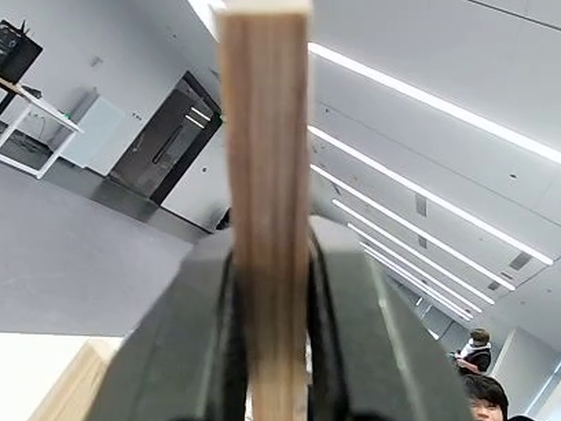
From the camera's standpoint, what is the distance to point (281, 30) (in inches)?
2.50

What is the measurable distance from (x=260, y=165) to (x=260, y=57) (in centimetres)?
1.7

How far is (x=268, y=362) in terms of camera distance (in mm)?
89

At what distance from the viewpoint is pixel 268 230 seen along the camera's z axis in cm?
7.2

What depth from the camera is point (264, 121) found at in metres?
0.068

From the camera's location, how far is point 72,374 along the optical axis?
0.280 m

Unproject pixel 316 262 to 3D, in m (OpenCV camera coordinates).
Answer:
(0.007, 0.010, 0.078)

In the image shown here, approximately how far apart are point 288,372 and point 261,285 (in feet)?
0.089

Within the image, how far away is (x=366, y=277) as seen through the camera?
0.236ft

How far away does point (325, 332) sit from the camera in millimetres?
64

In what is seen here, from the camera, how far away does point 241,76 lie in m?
0.066

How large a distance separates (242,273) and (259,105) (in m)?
0.030

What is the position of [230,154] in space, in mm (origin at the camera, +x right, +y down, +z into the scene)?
(-8, -9, 70)

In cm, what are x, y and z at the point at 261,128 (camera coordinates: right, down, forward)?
(-0.3, -1.3, 6.8)

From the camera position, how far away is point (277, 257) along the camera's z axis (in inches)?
2.91
